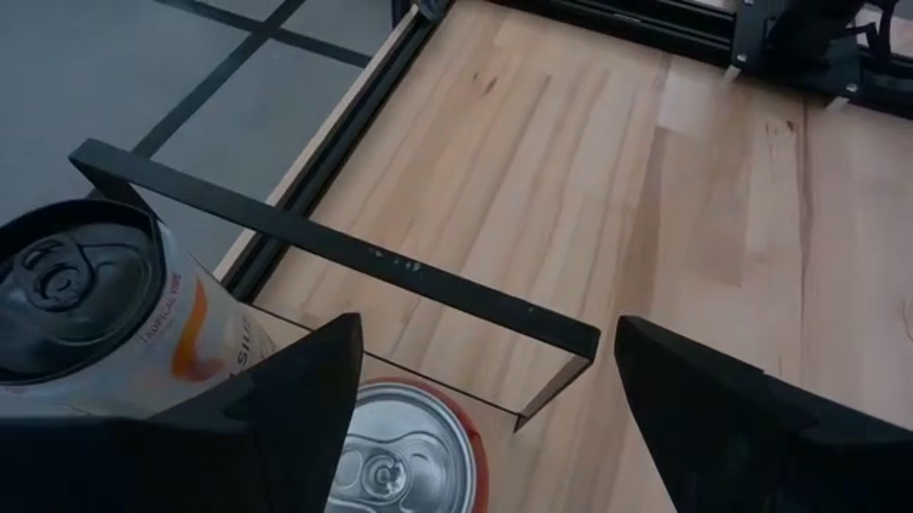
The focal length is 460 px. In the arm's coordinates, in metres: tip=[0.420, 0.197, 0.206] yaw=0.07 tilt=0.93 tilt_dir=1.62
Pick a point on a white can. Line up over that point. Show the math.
White can: pixel (129, 332)
Spot straight below the gripper: (468, 479)
Error right in the image ~ -0.095 m
Error up in the image ~ 0.005 m
Image right, in the arm's axes = (cos(yaw), sin(yaw)) = (cos(0.07), sin(0.07)) = (0.998, 0.070)
Image up, in the arm's axes = (-sin(yaw), cos(yaw)) = (-0.070, 0.998)
Move = error right * image right + error up * image up = -0.095 * (0.998, 0.070) + 0.005 * (-0.070, 0.998) = (-0.095, -0.002) m
New position = tip + move = (0.420, 0.197) + (-0.095, -0.002) = (0.325, 0.195) m
Distance to move = sqrt((-0.095)**2 + (-0.002)**2) = 0.095 m
Lined up before moving (within 0.02 m)? 0.095 >= 0.02, so no
